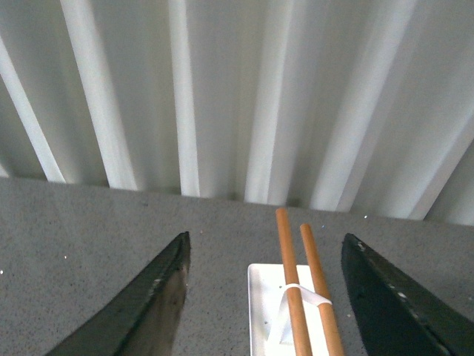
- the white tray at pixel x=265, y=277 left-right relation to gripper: right
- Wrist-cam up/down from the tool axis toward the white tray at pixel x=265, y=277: down
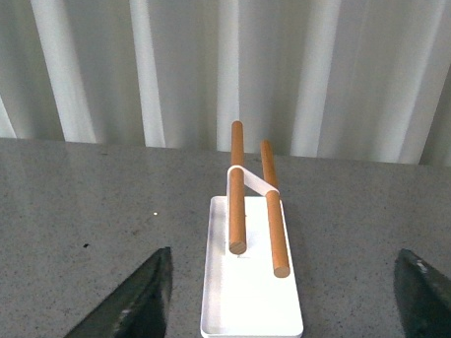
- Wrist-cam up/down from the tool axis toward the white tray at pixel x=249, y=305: down
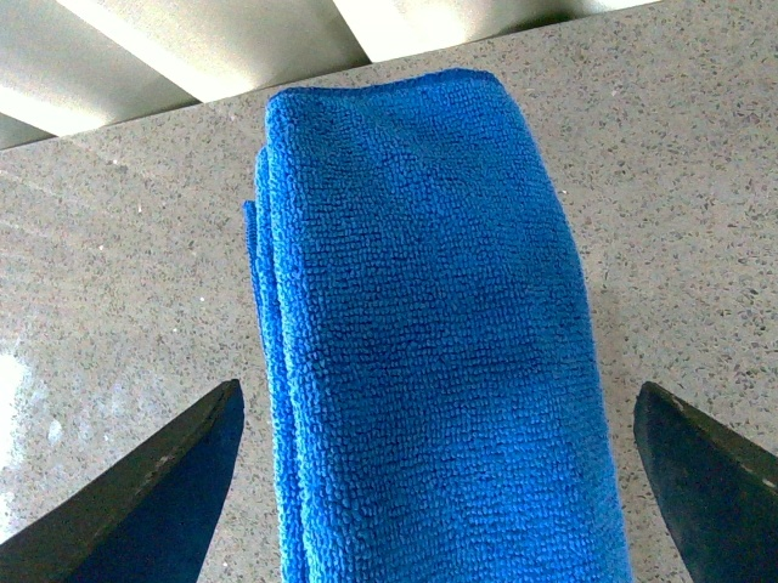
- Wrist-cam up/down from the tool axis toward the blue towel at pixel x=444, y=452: down
